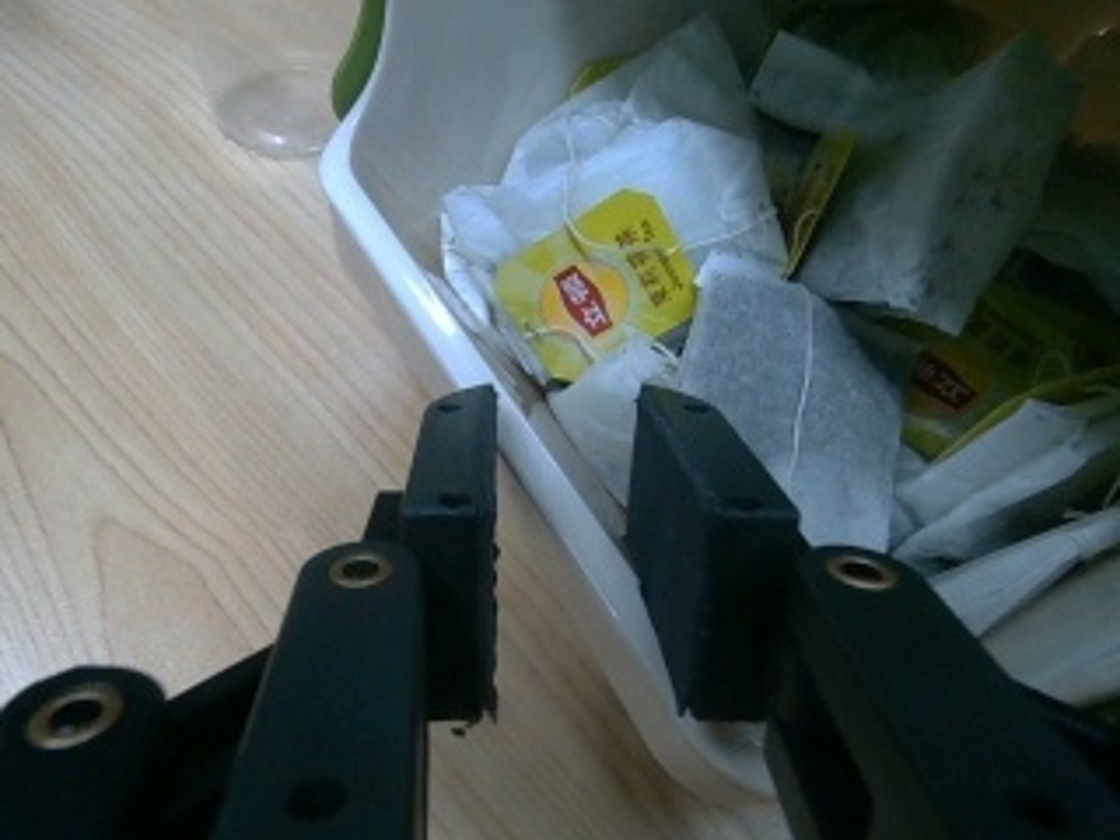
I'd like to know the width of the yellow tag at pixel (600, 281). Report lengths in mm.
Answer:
That'd be about 33 millimeters.
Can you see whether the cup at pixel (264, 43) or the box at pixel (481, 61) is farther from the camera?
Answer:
I'd go with the cup.
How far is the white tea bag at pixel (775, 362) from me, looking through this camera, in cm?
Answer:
It's roughly 13.5 centimeters from the lens.
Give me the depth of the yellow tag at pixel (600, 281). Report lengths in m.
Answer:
Close to 0.145 meters.
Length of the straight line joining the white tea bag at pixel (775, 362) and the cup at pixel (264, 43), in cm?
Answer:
Roughly 20.1 centimeters.
